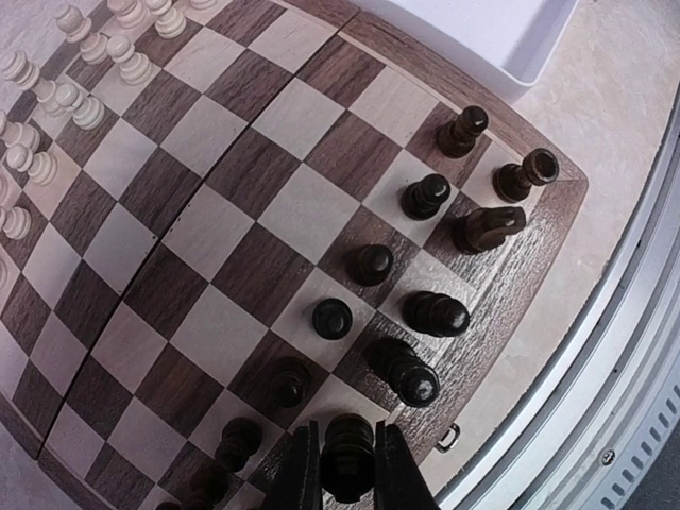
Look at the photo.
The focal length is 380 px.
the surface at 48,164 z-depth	5.5 in
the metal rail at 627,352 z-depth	6.8 in
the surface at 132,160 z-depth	5.8 in
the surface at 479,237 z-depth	5.0 in
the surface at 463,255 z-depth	5.9 in
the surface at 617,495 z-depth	6.2 in
